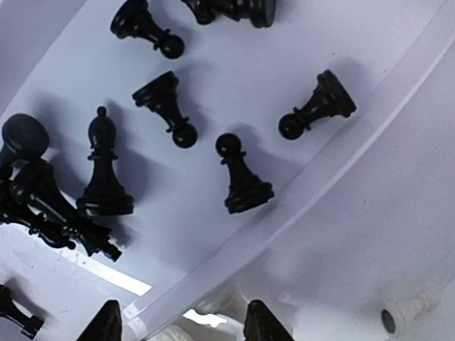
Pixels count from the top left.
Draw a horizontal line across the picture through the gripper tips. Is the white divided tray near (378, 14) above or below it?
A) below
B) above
B

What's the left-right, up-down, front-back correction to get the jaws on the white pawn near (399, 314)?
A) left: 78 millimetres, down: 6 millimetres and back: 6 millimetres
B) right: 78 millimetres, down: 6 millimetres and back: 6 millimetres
B

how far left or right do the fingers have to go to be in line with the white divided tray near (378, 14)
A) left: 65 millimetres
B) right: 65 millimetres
B

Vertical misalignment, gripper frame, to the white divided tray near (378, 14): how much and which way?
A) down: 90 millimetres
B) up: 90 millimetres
B

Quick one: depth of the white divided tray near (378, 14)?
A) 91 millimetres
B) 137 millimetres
A

